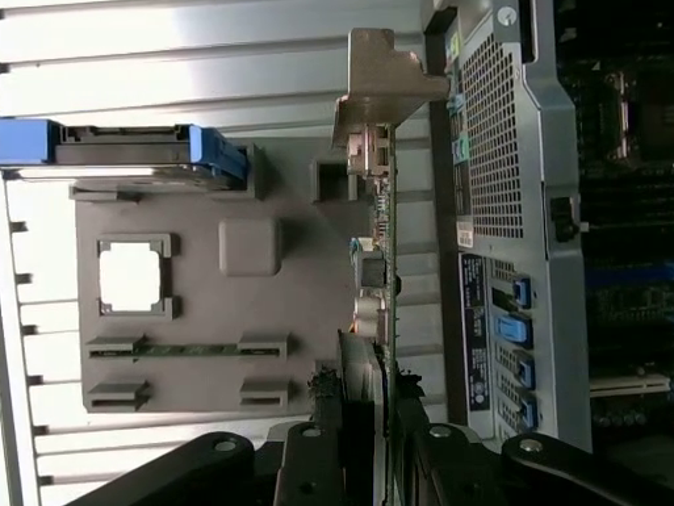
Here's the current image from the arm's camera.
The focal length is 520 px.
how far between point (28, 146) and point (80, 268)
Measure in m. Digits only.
0.176
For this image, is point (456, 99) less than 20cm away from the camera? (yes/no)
no
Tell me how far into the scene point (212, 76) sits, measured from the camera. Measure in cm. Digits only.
38.9
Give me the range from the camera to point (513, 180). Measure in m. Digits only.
0.265
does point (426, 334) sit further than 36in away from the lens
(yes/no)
no
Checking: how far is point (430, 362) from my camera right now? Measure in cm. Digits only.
40.4
